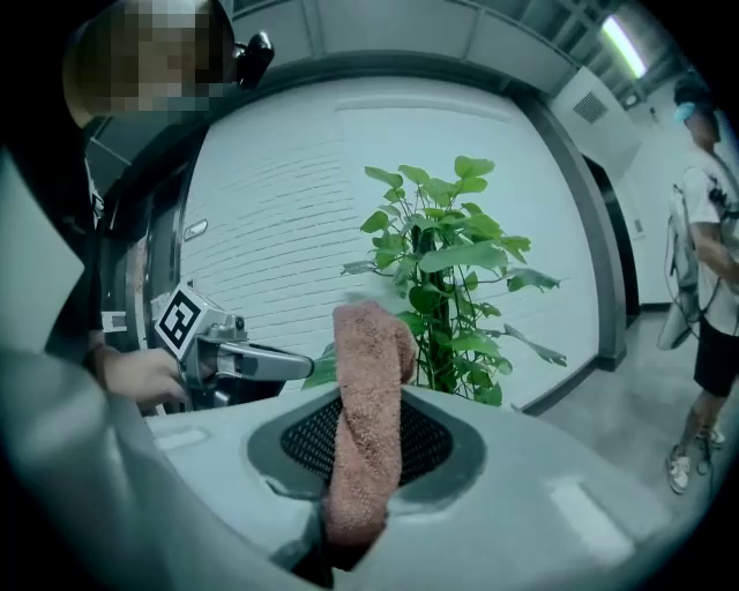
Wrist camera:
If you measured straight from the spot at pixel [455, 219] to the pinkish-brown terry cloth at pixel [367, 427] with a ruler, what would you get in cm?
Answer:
45.5cm
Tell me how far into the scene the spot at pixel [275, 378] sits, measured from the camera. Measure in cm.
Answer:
16.3cm
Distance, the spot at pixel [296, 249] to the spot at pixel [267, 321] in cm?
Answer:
43.4cm
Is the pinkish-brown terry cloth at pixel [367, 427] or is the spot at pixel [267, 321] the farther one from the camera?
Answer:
the spot at pixel [267, 321]
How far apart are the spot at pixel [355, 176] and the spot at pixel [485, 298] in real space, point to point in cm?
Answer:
106.6cm
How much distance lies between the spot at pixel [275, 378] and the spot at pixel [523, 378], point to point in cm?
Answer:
139.2cm
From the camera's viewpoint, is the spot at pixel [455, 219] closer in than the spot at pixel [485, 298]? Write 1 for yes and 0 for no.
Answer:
1
